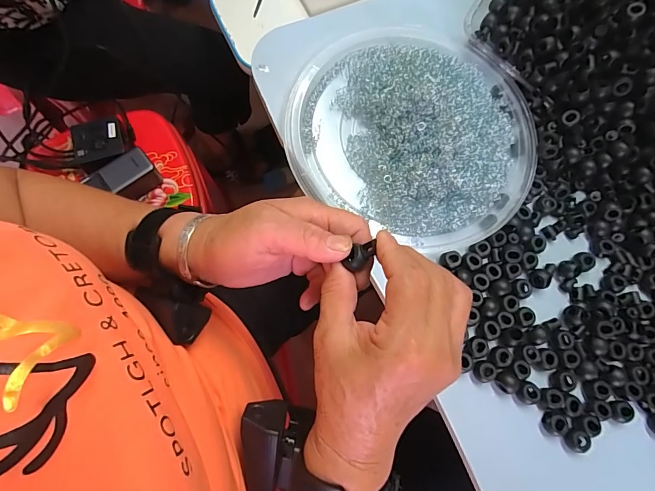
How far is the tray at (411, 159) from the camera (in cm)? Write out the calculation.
Edges: (283, 145), (537, 145)
Physical span: about 23.7 cm
Apparent span = 537 - 283 = 254 px
Focal length: about 380 px
Depth = focal length * physical span / apparent span = 380 * 23.7 / 254 = 35.5 cm
